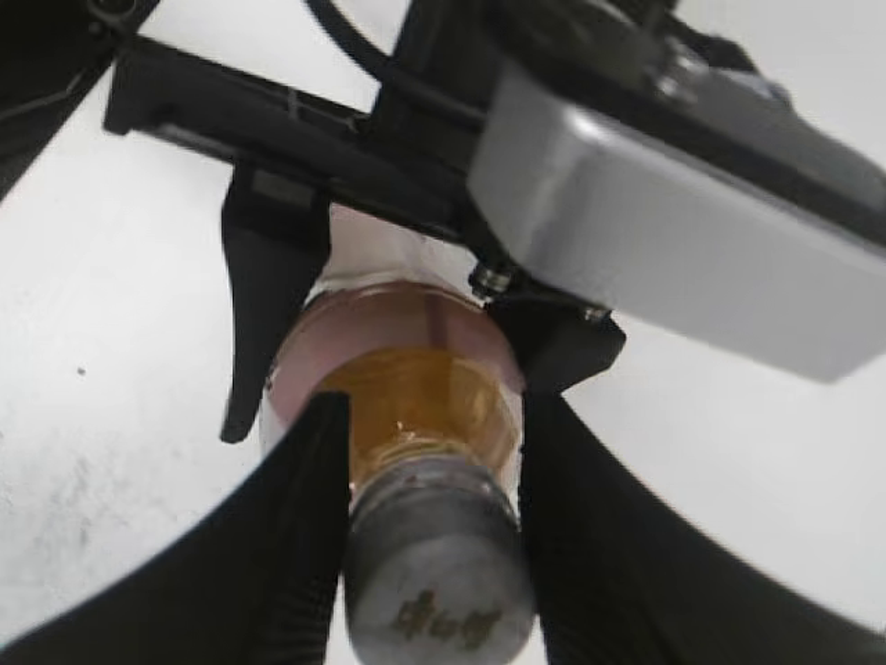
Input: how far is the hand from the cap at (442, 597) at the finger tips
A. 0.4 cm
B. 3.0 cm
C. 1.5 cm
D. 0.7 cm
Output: B
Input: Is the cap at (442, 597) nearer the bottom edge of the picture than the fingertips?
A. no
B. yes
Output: B
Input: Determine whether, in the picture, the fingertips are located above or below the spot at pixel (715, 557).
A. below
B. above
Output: B
